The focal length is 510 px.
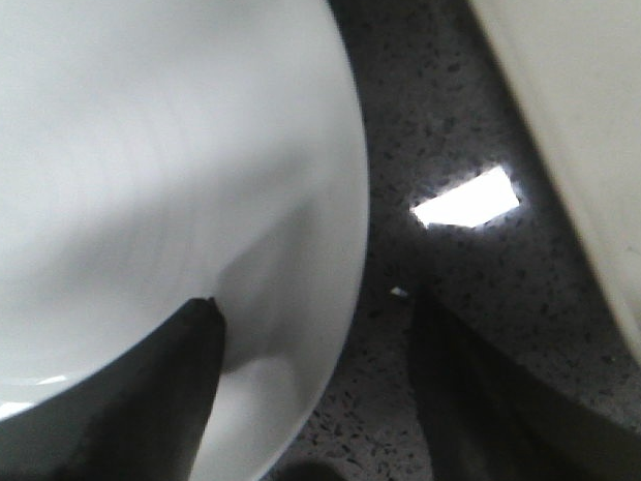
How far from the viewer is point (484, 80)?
11.2cm

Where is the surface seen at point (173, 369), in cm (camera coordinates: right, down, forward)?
(-2.7, 2.3, 9.3)

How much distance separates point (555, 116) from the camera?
0.361 feet

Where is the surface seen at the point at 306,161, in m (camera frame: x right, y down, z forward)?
(-0.003, -0.017, 0.112)

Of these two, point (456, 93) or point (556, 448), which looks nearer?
point (556, 448)

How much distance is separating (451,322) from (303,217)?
3.9cm

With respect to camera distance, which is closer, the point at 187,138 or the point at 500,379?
the point at 500,379

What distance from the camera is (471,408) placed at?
87mm

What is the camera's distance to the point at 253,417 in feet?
0.42

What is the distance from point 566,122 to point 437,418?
0.07 meters

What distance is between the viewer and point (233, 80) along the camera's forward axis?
11.2cm

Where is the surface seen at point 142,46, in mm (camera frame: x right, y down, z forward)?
(-41, -44, 115)

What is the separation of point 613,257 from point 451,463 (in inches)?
2.33

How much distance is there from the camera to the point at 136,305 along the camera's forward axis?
0.13 meters

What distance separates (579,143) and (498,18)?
32 mm

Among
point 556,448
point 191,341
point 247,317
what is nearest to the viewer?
point 556,448

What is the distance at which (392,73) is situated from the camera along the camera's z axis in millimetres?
113

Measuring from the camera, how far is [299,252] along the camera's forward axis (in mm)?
118

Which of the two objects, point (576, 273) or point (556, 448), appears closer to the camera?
point (556, 448)

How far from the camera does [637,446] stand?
6.7 centimetres

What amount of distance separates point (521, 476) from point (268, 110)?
8.3cm

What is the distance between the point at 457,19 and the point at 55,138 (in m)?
0.10

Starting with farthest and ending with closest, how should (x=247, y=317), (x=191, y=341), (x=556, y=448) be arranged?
(x=247, y=317) → (x=191, y=341) → (x=556, y=448)
